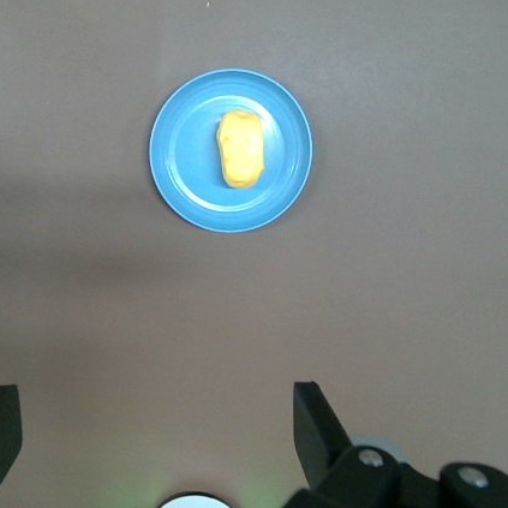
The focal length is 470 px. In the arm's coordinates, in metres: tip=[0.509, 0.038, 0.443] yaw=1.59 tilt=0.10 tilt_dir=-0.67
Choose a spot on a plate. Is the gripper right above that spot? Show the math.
Plate: pixel (186, 166)
Where the gripper would land: (197, 203)
Gap right in the picture ≈ -0.012 m
Gap up in the picture ≈ 0.046 m
Picture right, in the arm's axes = (cos(yaw), sin(yaw)) = (cos(1.59), sin(1.59)) = (-0.019, 1.000)
Picture up, in the arm's axes = (-sin(yaw), cos(yaw)) = (-1.000, -0.019)
Move = gap right * picture right + gap up * picture up = -0.012 * (-0.019, 1.000) + 0.046 * (-1.000, -0.019) = (-0.046, -0.013) m
Target = tip + move = (0.509, 0.038) + (-0.046, -0.013) = (0.463, 0.025) m
Length of the move = sqrt((-0.046)^2 + (-0.013)^2) = 0.048 m
Lined up (within 0.02 m)? 0.048 >= 0.02, so no
